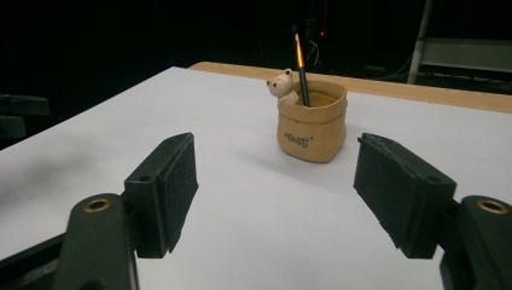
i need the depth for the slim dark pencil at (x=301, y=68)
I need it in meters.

It's roughly 0.319 m from the lens.

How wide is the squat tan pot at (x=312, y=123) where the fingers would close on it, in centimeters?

I'd say 7.5 cm.

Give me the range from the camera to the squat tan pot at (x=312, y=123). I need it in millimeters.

Close to 281 mm.

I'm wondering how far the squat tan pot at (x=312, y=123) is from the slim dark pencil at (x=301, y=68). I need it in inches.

My estimate is 3.2 in.

